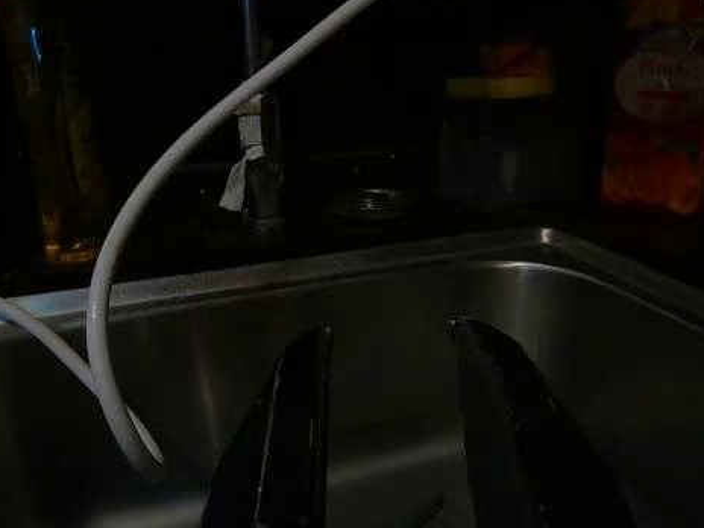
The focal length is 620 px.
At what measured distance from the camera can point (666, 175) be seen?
0.531 meters

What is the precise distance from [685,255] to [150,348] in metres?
0.413

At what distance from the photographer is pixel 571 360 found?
0.519m

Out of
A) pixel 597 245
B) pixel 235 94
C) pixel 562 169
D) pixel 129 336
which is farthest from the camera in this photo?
pixel 562 169

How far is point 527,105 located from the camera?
1.827ft

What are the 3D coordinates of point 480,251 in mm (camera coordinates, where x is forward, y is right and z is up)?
(556, 116, 12)

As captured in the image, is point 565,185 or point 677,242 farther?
point 565,185

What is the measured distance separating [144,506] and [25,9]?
1.252ft

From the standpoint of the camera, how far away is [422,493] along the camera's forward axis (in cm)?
53.5

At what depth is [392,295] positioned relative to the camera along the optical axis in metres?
0.525

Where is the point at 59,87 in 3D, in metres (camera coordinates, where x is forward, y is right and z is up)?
(0.431, -0.209, 0.127)

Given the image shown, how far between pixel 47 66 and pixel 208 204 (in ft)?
0.604

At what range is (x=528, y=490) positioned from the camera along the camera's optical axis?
68 mm

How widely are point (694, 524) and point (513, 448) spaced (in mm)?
449

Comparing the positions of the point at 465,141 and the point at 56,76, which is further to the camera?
the point at 465,141

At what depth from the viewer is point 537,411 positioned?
0.079 meters

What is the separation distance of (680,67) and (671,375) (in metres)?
0.256

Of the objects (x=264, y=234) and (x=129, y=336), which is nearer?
(x=129, y=336)

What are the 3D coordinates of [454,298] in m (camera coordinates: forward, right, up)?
(0.540, 0.090, -0.030)

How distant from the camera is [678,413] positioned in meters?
0.431

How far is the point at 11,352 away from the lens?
0.423 meters

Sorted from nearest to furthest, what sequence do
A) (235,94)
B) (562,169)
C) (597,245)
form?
(235,94) → (597,245) → (562,169)

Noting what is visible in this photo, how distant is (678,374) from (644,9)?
0.990 feet
